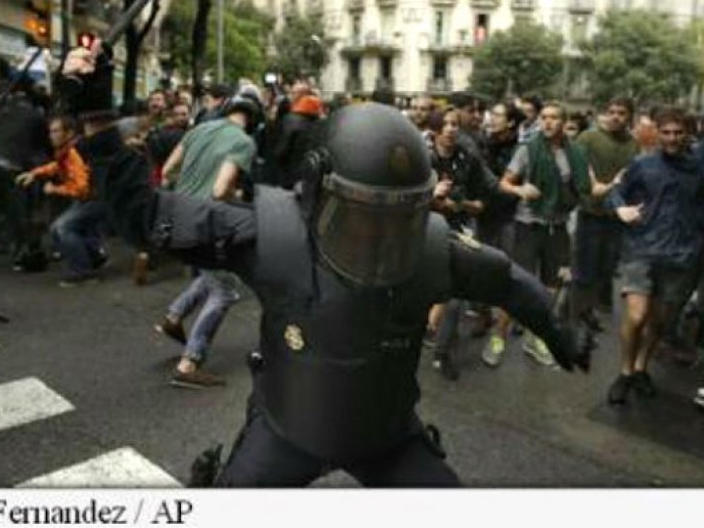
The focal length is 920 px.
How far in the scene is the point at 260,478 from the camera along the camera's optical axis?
6.98 ft

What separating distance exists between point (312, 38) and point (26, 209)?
3.96m

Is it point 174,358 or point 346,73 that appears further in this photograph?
point 174,358

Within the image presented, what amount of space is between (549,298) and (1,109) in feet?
18.4

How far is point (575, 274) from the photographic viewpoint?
5.36m

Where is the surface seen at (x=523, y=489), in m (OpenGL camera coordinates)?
(0.47, -0.62, -2.50)

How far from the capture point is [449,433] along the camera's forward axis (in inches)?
146

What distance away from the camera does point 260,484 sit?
2.14 metres

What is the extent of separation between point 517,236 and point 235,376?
1.77 metres

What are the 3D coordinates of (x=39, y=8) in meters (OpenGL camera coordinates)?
(-2.85, 2.33, -8.34)

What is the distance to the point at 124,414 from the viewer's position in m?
3.79

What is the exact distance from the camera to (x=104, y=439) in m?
3.51

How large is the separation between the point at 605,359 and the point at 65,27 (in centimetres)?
398

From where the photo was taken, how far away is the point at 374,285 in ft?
6.51

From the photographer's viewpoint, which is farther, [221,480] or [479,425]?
[479,425]

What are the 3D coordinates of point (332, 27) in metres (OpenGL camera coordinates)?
(-0.07, 0.91, -3.53)

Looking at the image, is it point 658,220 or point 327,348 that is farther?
point 658,220

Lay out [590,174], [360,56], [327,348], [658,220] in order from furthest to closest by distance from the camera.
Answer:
[590,174] > [658,220] > [360,56] > [327,348]

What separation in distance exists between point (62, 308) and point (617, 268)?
11.6 feet

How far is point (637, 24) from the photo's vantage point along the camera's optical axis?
11.7ft

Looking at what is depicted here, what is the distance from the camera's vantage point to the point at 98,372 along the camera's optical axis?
171 inches

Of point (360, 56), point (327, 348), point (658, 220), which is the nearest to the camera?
point (327, 348)

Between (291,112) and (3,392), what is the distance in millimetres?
3155
